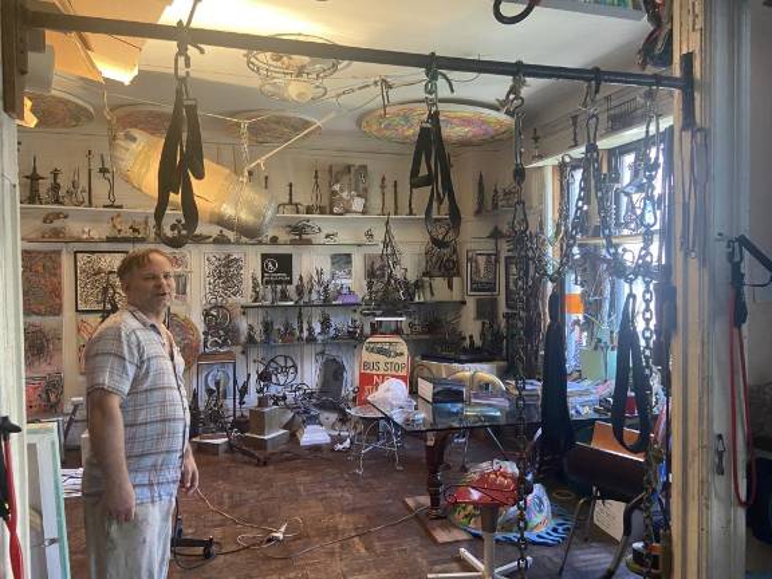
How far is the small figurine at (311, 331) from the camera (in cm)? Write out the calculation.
Endpoints: (311, 319), (311, 341)
Real size ~ 24.9 cm
Apparent size = 341 - 319 = 22 px
Focal length ~ 570 px
Distance from the camera = focal length * real size / apparent size = 570 * 24.9 / 22 = 645.1 cm
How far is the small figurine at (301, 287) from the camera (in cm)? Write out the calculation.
Endpoints: (300, 274), (300, 303)
Real size ~ 33.1 cm
Apparent size = 303 - 274 = 29 px
Distance from the camera = focal length * real size / apparent size = 570 * 33.1 / 29 = 650.6 cm
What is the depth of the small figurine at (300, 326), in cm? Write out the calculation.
Endpoints: (300, 308), (300, 341)
Real size ~ 36.0 cm
Apparent size = 341 - 308 = 33 px
Distance from the camera = focal length * real size / apparent size = 570 * 36.0 / 33 = 621.8 cm
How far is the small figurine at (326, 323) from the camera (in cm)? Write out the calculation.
Endpoints: (324, 311), (324, 339)
Real size ~ 31.2 cm
Apparent size = 339 - 311 = 28 px
Distance from the camera = focal length * real size / apparent size = 570 * 31.2 / 28 = 635.1 cm
